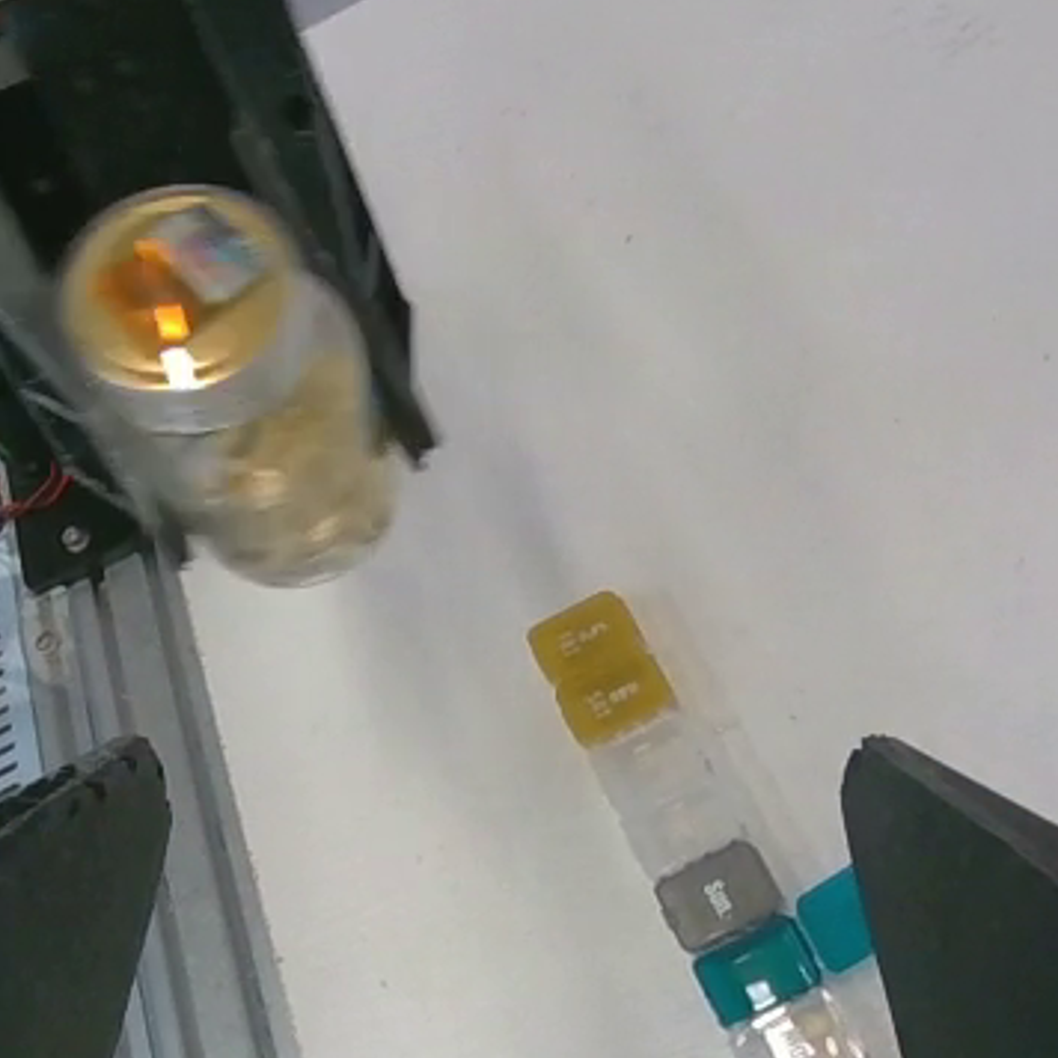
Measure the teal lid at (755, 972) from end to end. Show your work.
Physical span ~ 3.8 cm
Endpoints: (706, 997), (807, 947)
Span in pixels = sqrt((807 - 706)**2 + (997 - 947)**2) = 113 px
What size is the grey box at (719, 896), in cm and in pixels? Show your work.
Physical span ~ 4.0 cm
Endpoints: (667, 923), (768, 872)
Span in pixels = sqrt((768 - 667)**2 + (923 - 872)**2) = 113 px
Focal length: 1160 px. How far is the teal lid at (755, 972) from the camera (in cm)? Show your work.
Depth = focal length * physical span / span in pixels = 1160 * 3.8 / 113 = 39.0 cm
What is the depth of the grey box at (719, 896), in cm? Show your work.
Depth = focal length * physical span / span in pixels = 1160 * 4.0 / 113 = 41.1 cm
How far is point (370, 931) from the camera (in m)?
0.46
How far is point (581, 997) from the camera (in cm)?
42.7
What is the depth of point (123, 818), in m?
0.13
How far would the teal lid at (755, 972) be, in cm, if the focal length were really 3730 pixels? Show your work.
Depth = focal length * physical span / span in pixels = 3730 * 3.8 / 113 = 125.4 cm
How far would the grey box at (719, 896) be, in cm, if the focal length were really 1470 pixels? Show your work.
Depth = focal length * physical span / span in pixels = 1470 * 4.0 / 113 = 52.0 cm
